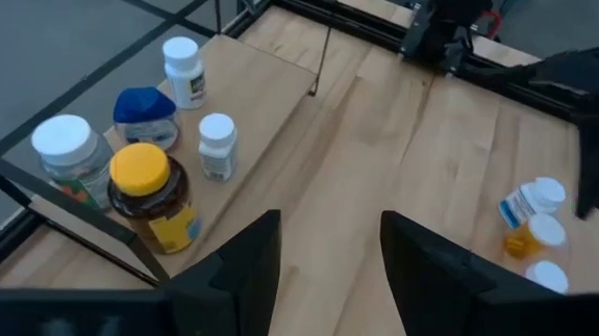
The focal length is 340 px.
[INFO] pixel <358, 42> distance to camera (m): 0.73
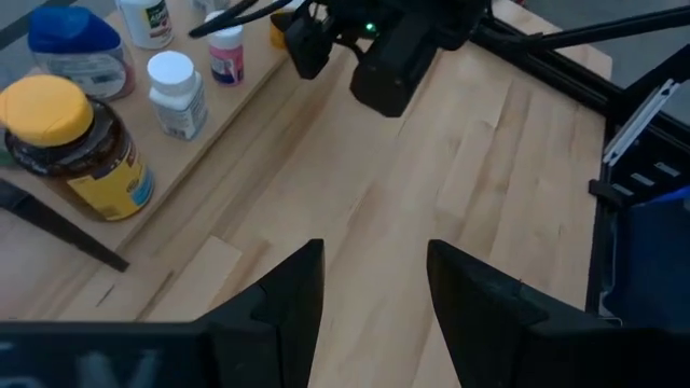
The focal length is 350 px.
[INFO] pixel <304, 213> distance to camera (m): 0.43
